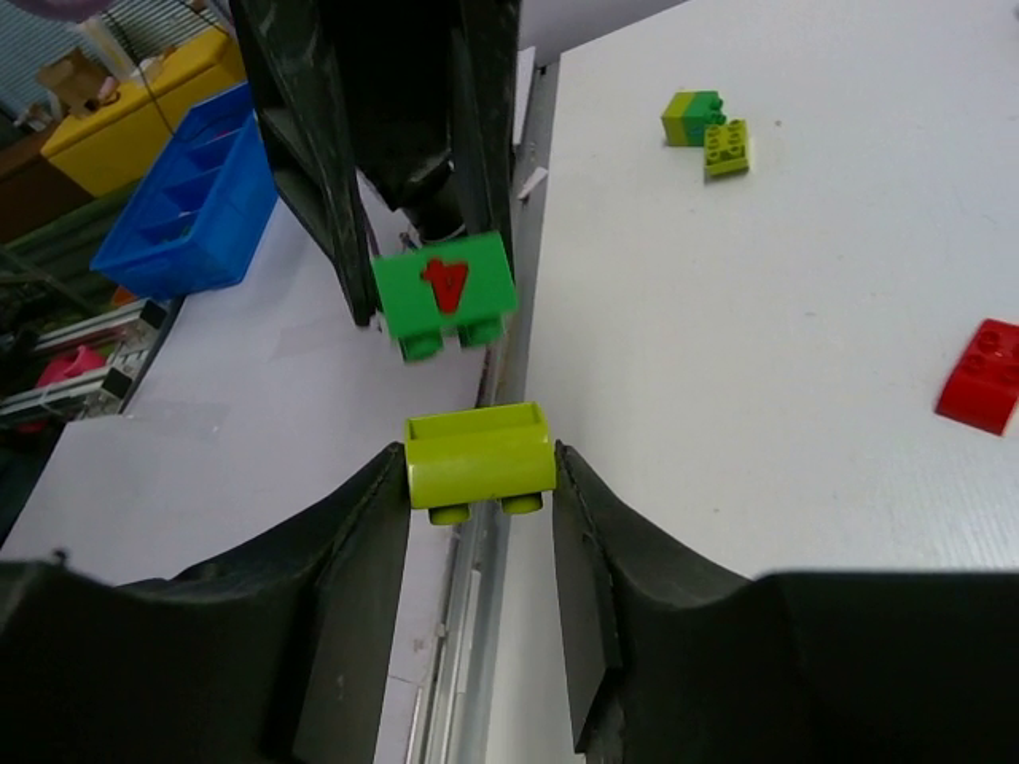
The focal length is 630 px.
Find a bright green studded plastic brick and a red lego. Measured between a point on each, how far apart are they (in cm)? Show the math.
Bright green studded plastic brick: at (440, 290), depth ≈ 16.9 cm
Red lego: at (981, 389), depth ≈ 31.3 cm
Difference in the image plane ≈ 26.0 cm
Depth difference = 31.3 - 16.9 = 14.4 cm
Total distance = sqrt(difference in the image plane^2 + depth difference^2) = sqrt(26.0^2 + 14.4^2) = 29.7 cm
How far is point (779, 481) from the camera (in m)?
0.353
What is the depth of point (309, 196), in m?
0.189
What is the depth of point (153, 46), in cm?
349.9
